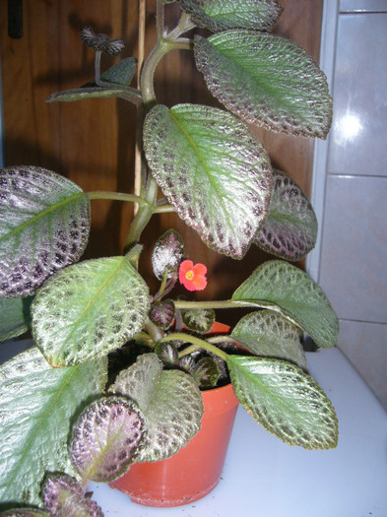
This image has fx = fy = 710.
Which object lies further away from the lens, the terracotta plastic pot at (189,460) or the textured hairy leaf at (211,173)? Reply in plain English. Checking the terracotta plastic pot at (189,460) against the textured hairy leaf at (211,173), the farther from the camera turns out to be the terracotta plastic pot.
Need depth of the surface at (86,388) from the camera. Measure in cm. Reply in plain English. From the viewpoint of this photo, the surface at (86,388) is 48.3 centimeters away.
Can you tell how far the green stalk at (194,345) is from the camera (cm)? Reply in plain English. The green stalk at (194,345) appears at a camera distance of 57.3 centimeters.
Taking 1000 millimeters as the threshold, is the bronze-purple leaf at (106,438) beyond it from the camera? No
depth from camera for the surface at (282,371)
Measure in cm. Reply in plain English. From the lens, the surface at (282,371) is about 51.6 centimeters away.
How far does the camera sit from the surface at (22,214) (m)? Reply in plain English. The depth of the surface at (22,214) is 0.486 meters.
